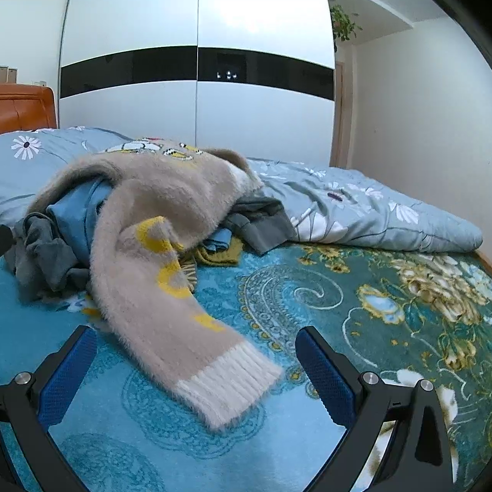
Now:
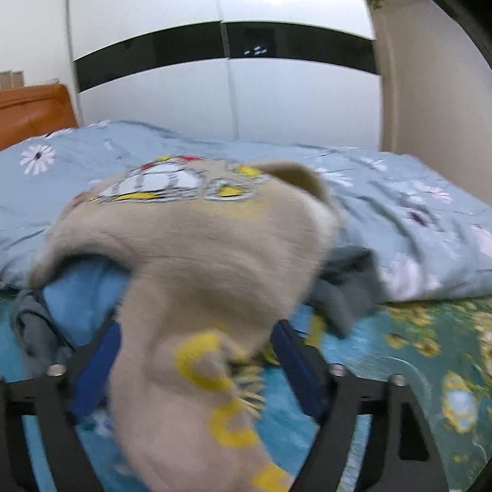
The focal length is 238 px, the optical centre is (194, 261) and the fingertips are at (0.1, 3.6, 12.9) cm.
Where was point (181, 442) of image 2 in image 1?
[137, 284]
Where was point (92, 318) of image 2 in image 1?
[85, 211]
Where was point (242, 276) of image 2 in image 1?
[181, 193]
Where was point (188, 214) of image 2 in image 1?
[150, 160]
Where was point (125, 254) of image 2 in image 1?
[113, 172]
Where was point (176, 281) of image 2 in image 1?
[140, 191]
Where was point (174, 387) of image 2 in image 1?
[134, 252]
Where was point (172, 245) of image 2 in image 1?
[140, 172]
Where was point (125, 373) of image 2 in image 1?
[105, 234]
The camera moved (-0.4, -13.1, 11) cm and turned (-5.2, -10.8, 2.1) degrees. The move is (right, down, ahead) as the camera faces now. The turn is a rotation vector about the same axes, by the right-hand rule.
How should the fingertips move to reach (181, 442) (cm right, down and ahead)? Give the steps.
In image 1: (137, 284)
Lens distortion: too large to triangulate
Depth: about 13.5 cm
Right of the camera: about -0.9 cm
Down from the camera: about 13.1 cm
Offset = (right, down, depth) - fingertips = (-0.9, 13.1, 13.5) - (0.1, 3.6, 12.9) = (-1.0, 9.5, 0.6) cm
If I closed now, would that point be between the fingertips? no
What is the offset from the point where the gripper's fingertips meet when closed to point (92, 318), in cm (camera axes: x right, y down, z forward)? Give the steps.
In image 1: (85, 211)
Lens distortion: too large to triangulate
Depth: about 17.9 cm
Right of the camera: about -8.4 cm
Down from the camera: about 4.7 cm
Offset = (right, down, depth) - fingertips = (-8.4, 4.7, 17.9) - (0.1, 3.6, 12.9) = (-8.5, 1.1, 5.0) cm
If I closed now, would that point be between the fingertips? no
